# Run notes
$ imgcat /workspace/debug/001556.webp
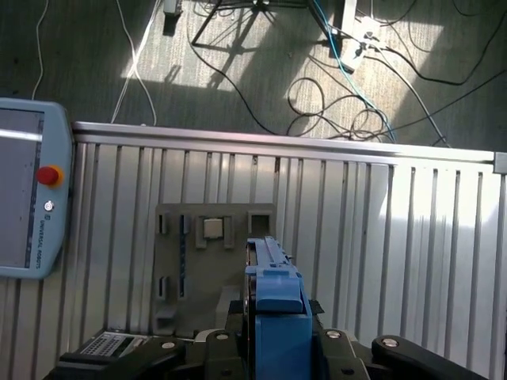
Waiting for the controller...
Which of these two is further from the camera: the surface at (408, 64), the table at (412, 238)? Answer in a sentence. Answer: Between the surface at (408, 64) and the table at (412, 238), the object deeper in the scene is the surface at (408, 64).
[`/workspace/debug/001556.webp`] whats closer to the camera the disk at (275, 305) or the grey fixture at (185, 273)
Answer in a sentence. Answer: Of the disk at (275, 305) and the grey fixture at (185, 273), the camera is closer to the disk.
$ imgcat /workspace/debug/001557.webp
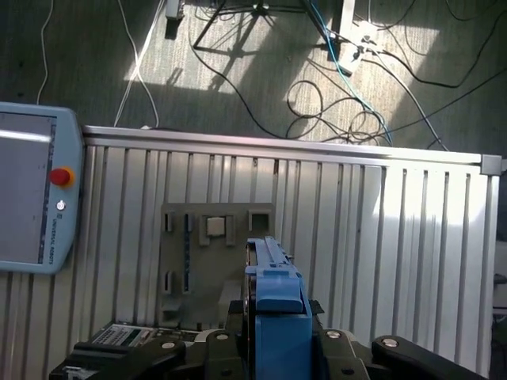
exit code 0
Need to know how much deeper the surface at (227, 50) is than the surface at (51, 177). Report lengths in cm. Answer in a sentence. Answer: The range offset of the surface at (227, 50) beyond the surface at (51, 177) is 91.3 cm.
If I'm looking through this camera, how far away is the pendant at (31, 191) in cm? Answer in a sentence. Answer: In camera coordinates, the pendant at (31, 191) has a depth of 55.2 cm.
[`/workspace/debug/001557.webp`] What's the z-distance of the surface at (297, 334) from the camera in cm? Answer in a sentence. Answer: Measured from the camera, the surface at (297, 334) is 11.6 cm away.
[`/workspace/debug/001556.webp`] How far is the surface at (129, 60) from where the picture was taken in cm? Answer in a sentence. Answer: The surface at (129, 60) lies at roughly 141.0 cm from the camera.
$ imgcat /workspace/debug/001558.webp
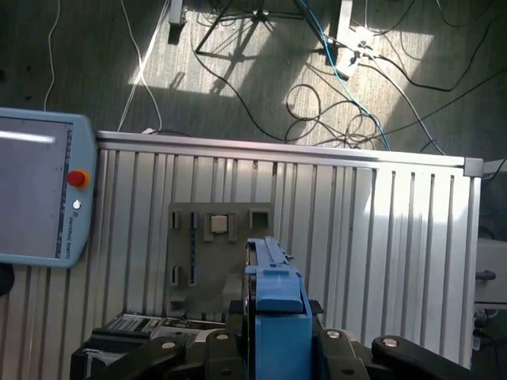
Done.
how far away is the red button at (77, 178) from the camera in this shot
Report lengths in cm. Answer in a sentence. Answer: As far as I can tell, the red button at (77, 178) is 58.0 cm from the camera.
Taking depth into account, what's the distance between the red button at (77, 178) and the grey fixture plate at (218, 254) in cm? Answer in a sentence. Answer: The vector from the red button at (77, 178) to the grey fixture plate at (218, 254) has a length of 30.0 cm.
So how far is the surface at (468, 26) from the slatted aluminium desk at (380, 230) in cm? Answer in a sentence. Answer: Measured point to point, the surface at (468, 26) and the slatted aluminium desk at (380, 230) are 145.1 cm apart.
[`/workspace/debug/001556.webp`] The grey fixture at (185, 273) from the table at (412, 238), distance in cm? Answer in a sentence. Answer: Between the grey fixture at (185, 273) and the table at (412, 238), the distance is 39.9 cm.
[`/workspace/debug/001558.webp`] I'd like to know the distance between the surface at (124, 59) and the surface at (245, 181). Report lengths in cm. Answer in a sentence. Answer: The segment joining the surface at (124, 59) and the surface at (245, 181) has a length of 121.7 cm.
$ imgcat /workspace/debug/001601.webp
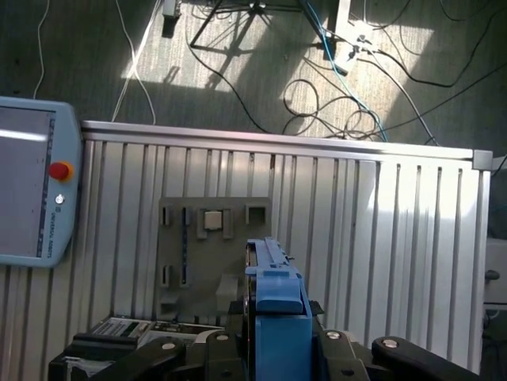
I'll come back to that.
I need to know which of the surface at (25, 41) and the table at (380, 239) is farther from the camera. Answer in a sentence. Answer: For the surface at (25, 41) versus the table at (380, 239), the deeper object is the surface at (25, 41).
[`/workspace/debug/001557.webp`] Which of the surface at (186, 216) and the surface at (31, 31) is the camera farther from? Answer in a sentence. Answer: Ranking the surface at (186, 216) and the surface at (31, 31) by depth, the farther comes out as the surface at (31, 31).
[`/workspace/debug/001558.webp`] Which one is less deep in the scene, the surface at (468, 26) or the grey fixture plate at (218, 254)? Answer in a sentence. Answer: Measured from the camera, the closer of the surface at (468, 26) and the grey fixture plate at (218, 254) is the grey fixture plate at (218, 254).
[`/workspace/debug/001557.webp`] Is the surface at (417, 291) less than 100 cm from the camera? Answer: Yep
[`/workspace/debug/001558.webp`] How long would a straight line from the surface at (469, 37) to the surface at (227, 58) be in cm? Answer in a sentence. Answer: distance from the surface at (469, 37) to the surface at (227, 58) is roughly 116.3 cm
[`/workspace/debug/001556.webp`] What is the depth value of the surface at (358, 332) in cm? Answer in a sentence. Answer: The distance between the lens and the surface at (358, 332) is 54.4 cm.
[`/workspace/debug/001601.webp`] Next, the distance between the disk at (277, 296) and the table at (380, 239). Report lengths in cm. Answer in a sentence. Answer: Taking depth into account, the disk at (277, 296) and the table at (380, 239) are 52.8 cm apart.
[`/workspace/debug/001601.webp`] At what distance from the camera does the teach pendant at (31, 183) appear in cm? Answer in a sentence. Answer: Looking through the camera, the teach pendant at (31, 183) is about 55.6 cm away.
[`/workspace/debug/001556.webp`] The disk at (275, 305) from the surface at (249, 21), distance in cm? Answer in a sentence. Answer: The 3D distance between the disk at (275, 305) and the surface at (249, 21) comes to 152.7 cm.
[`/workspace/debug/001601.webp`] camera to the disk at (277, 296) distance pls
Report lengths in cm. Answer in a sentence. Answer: The disk at (277, 296) lies at roughly 12.2 cm from the camera.
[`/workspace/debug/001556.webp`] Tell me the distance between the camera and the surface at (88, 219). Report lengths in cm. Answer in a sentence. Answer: The surface at (88, 219) appears at a camera distance of 55.0 cm.
